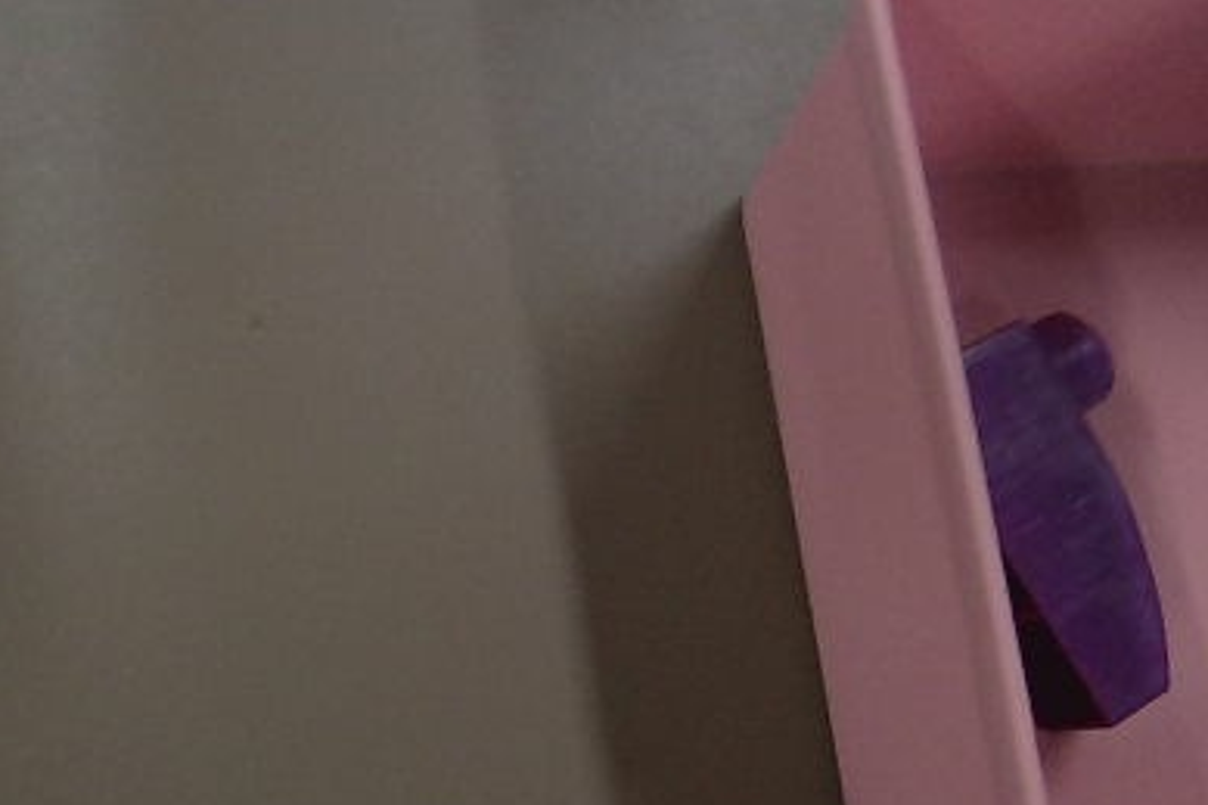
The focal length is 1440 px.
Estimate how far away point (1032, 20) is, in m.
0.324
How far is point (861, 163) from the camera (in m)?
0.299
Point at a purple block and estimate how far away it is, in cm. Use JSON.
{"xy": [1079, 567], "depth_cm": 34.7}
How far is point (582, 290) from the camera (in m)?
0.371
